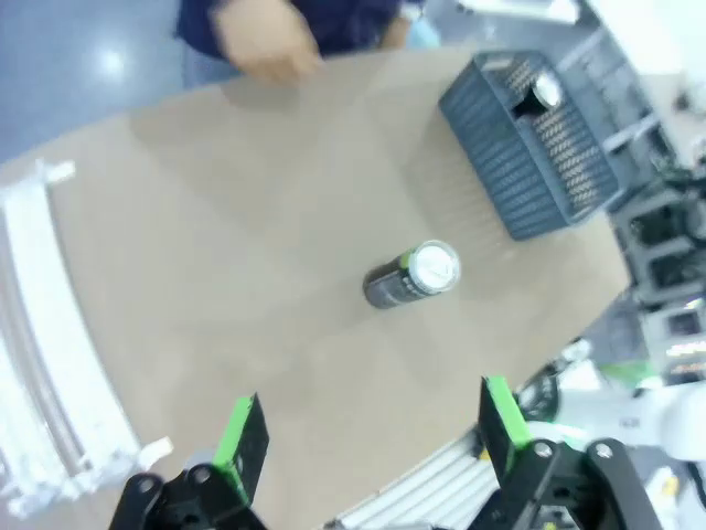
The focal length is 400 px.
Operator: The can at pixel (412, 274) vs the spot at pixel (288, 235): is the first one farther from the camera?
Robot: nope
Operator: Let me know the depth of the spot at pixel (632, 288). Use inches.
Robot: 81in
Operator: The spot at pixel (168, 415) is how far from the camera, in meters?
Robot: 0.40m
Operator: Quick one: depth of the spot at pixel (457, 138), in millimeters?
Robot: 625mm
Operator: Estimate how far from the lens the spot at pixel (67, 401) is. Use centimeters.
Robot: 35cm
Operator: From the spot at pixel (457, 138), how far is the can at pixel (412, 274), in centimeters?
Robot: 34cm
